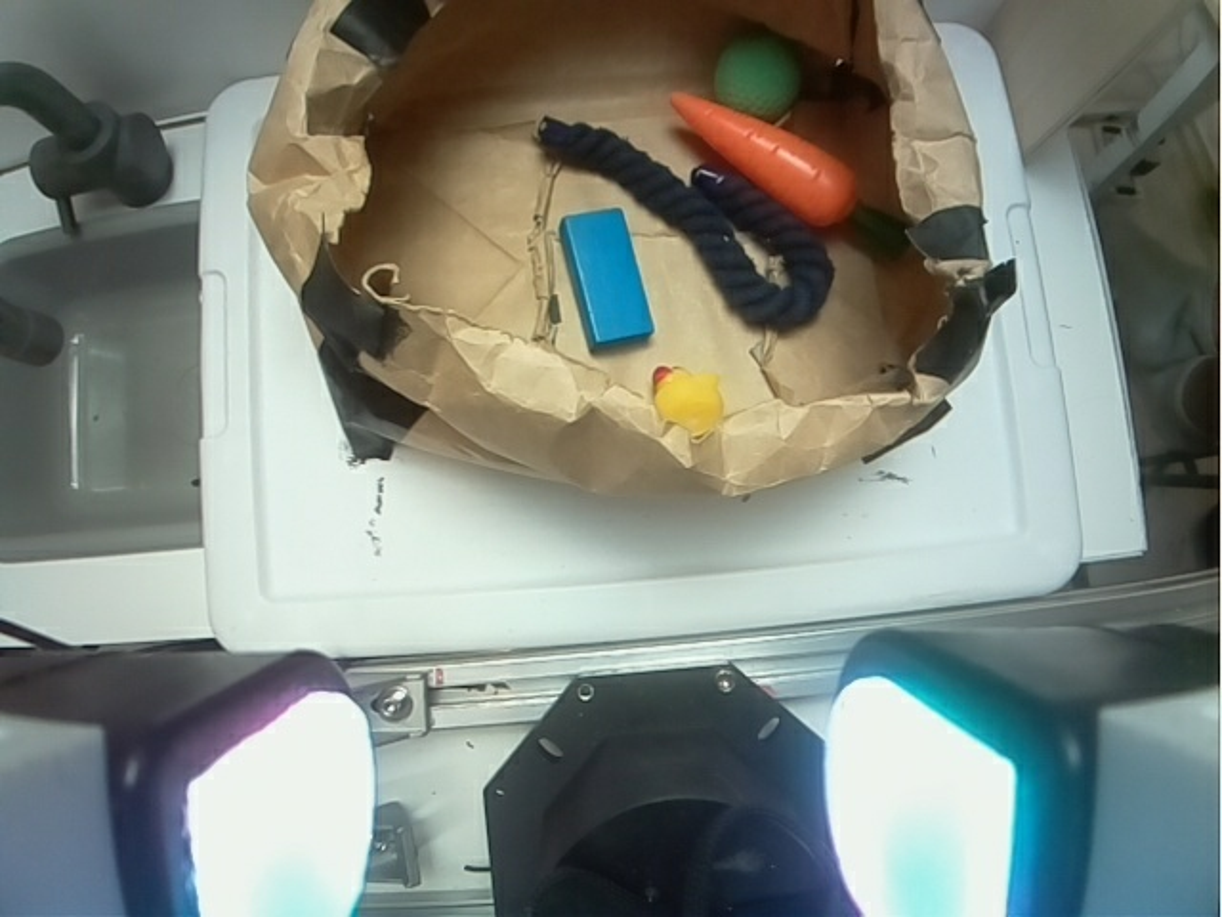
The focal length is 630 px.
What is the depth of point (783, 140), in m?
0.282
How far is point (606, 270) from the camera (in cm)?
28.8
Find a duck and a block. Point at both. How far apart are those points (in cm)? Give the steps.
Duck: pixel (688, 398), depth ~ 27.6 cm
Block: pixel (606, 277), depth ~ 28.7 cm
Difference in the image plane ~ 6.6 cm
Depth difference = 28.7 - 27.6 = 1.1 cm
Total distance = sqrt(difference in the image plane**2 + depth difference**2) = sqrt(6.6**2 + 1.1**2) = 6.7 cm
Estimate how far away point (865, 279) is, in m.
0.293
